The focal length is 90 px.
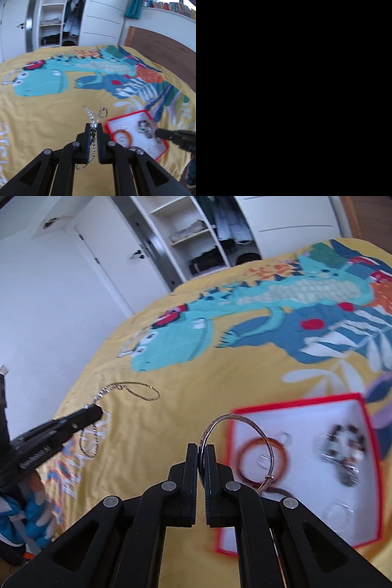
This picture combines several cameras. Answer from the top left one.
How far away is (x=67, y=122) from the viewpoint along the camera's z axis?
300mm

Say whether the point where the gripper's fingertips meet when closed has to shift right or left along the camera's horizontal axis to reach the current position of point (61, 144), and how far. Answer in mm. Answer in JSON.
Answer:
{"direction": "left", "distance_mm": 103}

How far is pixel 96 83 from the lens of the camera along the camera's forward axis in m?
0.49

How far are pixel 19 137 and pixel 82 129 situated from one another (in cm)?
23.0

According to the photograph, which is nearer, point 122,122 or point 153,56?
point 122,122

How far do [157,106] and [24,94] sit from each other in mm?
684

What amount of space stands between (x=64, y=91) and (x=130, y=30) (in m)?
1.45

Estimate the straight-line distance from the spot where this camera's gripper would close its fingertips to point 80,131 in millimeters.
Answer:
180

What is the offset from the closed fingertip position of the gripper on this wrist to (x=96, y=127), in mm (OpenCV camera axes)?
(4, -4, -19)

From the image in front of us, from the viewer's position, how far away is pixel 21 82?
0.39 meters

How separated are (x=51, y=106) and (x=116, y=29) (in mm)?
1684

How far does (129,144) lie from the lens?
27.5cm

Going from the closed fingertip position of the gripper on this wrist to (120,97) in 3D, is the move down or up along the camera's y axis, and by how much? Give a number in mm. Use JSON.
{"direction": "up", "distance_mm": 41}

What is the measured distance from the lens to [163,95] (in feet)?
1.69

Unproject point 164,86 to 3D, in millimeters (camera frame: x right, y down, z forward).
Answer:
(483, -90, 541)

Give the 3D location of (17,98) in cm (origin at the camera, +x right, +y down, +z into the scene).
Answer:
(-36.8, -0.1, 30.6)

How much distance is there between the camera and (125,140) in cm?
28.5

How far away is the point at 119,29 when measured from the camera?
1.33m

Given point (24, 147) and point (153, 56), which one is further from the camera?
point (153, 56)

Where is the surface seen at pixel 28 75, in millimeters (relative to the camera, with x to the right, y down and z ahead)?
(-428, -147, 447)

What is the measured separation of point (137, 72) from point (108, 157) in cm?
75.1

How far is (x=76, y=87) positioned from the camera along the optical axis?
1.437 ft

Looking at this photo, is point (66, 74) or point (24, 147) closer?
point (24, 147)

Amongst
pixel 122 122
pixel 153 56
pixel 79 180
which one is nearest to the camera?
pixel 79 180

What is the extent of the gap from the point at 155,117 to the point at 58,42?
160.6cm

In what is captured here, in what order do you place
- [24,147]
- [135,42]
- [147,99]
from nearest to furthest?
1. [24,147]
2. [147,99]
3. [135,42]

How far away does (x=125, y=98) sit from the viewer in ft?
1.47
